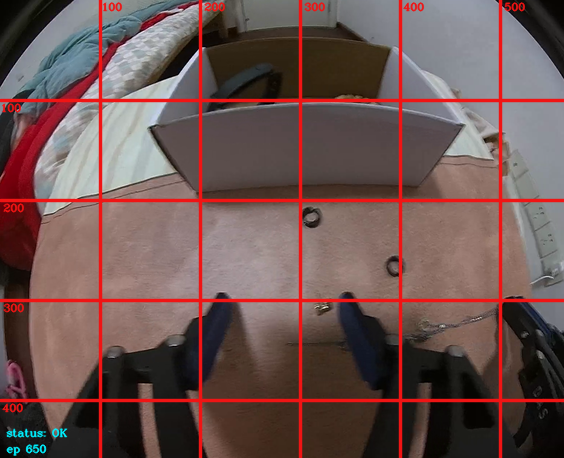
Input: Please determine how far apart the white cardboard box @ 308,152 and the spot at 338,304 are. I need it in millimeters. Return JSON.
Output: {"estimate_mm": 91}
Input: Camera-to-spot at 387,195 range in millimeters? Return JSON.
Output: {"estimate_mm": 151}
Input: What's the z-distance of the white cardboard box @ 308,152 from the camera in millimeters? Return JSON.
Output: {"estimate_mm": 124}
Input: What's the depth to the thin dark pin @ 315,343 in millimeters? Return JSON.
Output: {"estimate_mm": 115}
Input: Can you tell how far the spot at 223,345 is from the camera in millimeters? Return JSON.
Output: {"estimate_mm": 116}
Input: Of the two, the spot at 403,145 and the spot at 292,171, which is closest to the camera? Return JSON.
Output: {"estimate": "spot at 403,145"}
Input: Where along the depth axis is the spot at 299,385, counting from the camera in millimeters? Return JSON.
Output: {"estimate_mm": 105}
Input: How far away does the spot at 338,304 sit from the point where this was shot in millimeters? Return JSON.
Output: {"estimate_mm": 123}
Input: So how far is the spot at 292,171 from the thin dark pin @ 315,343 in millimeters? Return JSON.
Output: {"estimate_mm": 107}
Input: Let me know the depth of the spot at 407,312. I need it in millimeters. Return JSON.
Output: {"estimate_mm": 118}
